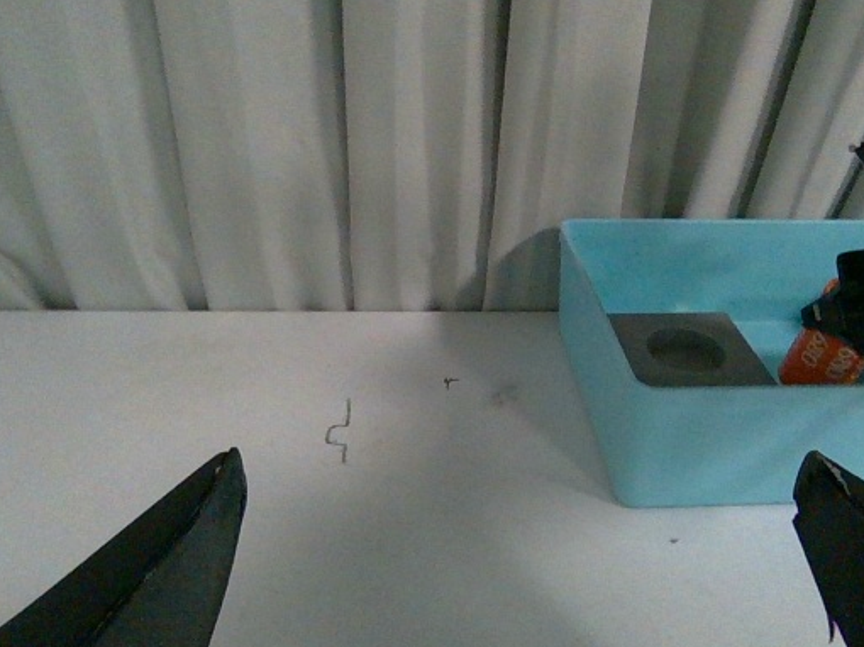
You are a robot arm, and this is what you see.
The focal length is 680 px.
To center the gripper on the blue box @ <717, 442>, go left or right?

Right

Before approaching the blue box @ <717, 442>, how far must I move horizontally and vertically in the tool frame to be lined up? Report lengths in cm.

Right 15.2 cm; down 19.4 cm

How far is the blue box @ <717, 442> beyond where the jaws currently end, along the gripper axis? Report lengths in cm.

22.9 cm

